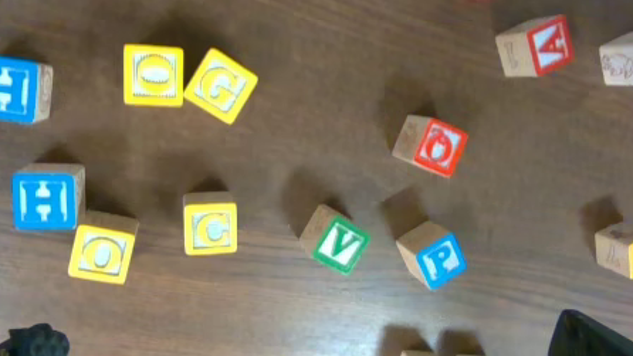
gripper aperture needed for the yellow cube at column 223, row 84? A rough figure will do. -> Approximately 0.03 m
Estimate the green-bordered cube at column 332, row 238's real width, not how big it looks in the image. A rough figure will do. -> Approximately 0.04 m
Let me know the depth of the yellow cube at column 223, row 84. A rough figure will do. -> Approximately 0.25 m
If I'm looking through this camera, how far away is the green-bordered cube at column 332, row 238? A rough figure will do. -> Approximately 0.29 m
